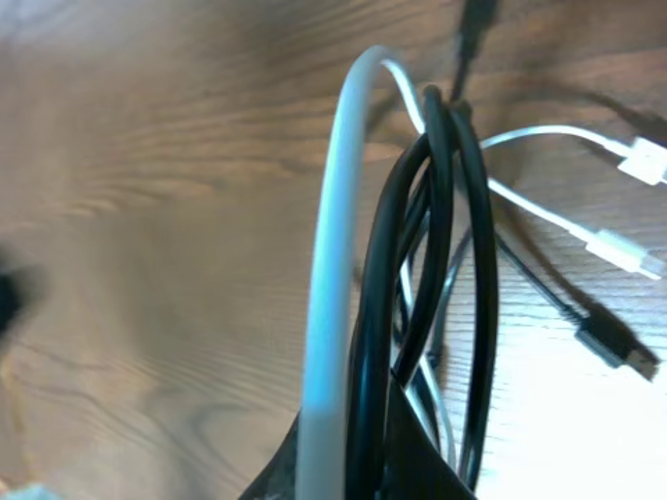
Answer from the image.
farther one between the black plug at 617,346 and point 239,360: Point 239,360.
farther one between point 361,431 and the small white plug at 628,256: The small white plug at 628,256.
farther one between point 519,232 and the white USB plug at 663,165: Point 519,232.
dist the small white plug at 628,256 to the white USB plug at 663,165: 3.9 centimeters.
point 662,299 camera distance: 18.1 centimeters.
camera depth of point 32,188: 60.9 centimeters.
